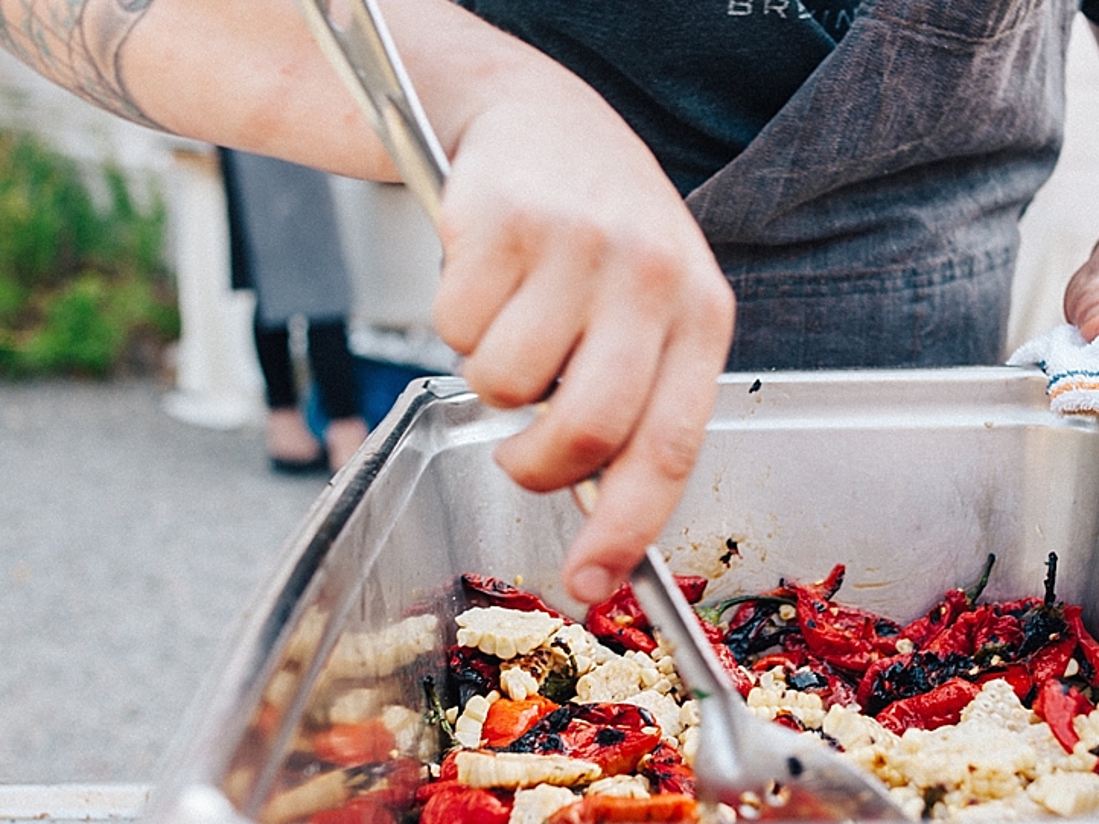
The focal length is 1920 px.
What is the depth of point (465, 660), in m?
0.877
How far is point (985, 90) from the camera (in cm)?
107.5
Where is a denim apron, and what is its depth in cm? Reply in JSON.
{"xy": [903, 172], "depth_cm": 109.5}
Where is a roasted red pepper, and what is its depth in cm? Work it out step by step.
Pixel: (594, 736)
Endpoints: (506, 745), (659, 736)
Span in pixels = √((659 − 506)² + (745 − 736)²) = 153 px
True span ≈ 6.5 cm
Distance from the camera = focal length × true span ÷ span in pixels = 1920 × 6.5 ÷ 153 = 81.6 cm
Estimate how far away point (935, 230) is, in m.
1.102
